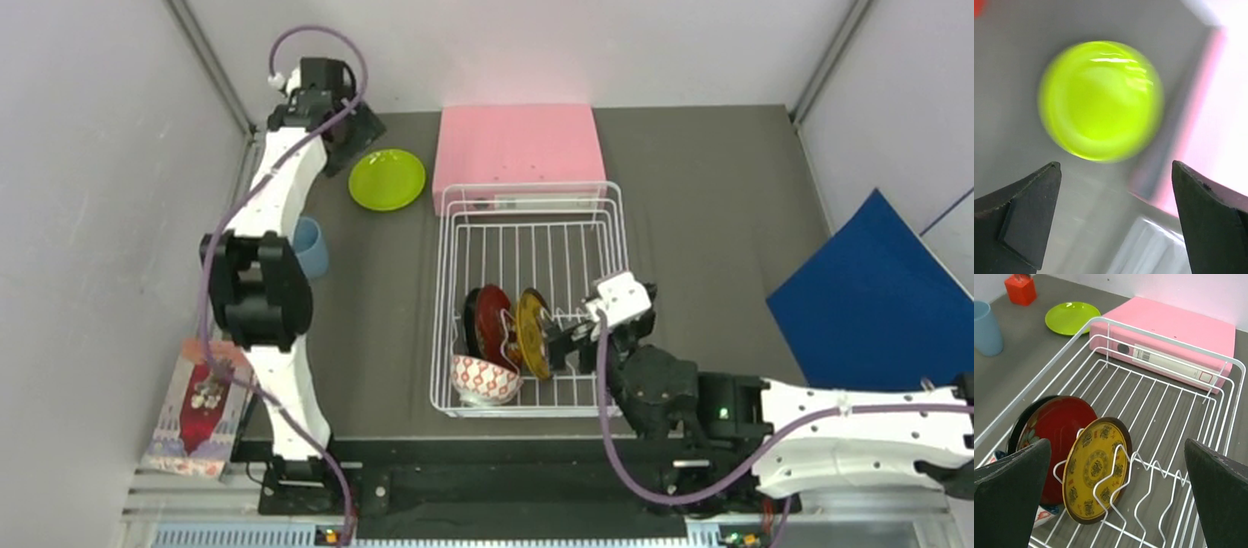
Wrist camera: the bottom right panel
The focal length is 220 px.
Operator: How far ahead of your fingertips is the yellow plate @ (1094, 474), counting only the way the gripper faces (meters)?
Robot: around 0.058 m
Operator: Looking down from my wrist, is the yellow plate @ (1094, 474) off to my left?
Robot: yes
